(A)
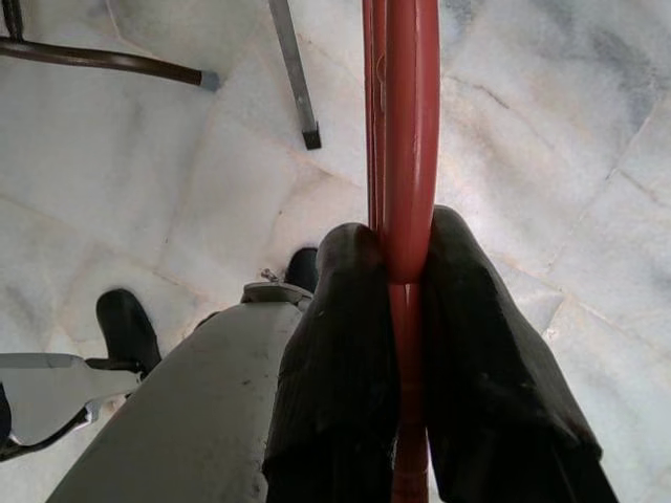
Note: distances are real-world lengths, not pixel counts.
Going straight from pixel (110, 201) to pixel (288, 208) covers 0.272 m.
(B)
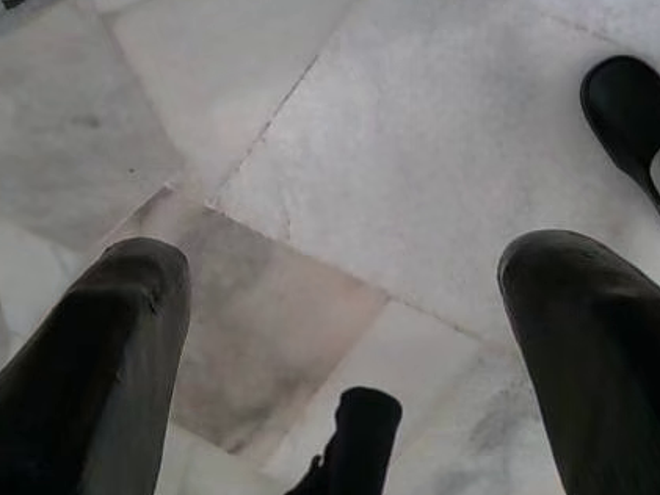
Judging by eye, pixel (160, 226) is 0.758 m from the camera.
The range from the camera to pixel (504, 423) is 0.753 m.
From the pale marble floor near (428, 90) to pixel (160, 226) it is 0.347 m.
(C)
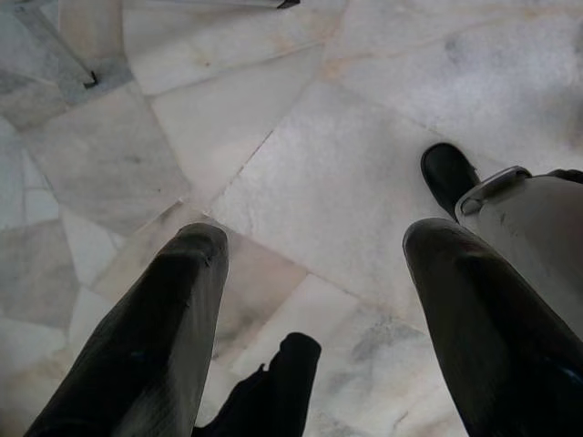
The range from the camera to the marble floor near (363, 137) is 0.643 m.
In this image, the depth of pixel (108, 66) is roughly 0.708 m.
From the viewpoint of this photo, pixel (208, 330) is 0.079 m away.
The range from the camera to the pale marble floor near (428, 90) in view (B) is 0.655 m.
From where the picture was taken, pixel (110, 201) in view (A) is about 0.640 m away.
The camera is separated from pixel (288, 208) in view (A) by 0.629 m.
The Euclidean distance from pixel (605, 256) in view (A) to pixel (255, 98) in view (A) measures 0.569 m.
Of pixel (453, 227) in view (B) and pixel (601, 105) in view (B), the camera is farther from pixel (453, 227) in view (B).
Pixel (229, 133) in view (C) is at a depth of 0.692 m.
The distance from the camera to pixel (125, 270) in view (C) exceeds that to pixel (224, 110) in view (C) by 0.187 m.
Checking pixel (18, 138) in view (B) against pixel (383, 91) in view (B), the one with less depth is pixel (383, 91) in view (B).
